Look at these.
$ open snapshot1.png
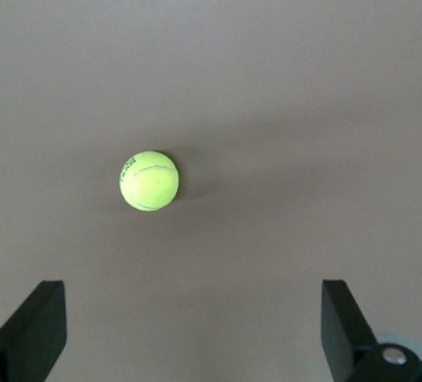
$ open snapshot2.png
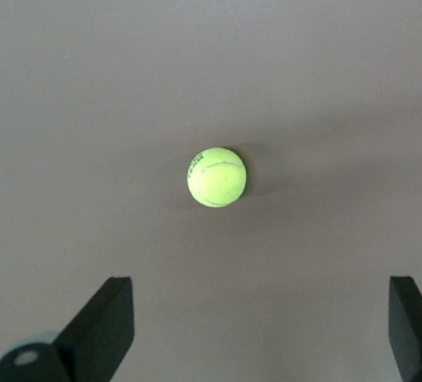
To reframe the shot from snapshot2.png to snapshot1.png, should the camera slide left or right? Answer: right
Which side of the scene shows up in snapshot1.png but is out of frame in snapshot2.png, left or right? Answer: right
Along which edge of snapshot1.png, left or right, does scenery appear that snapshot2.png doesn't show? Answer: right
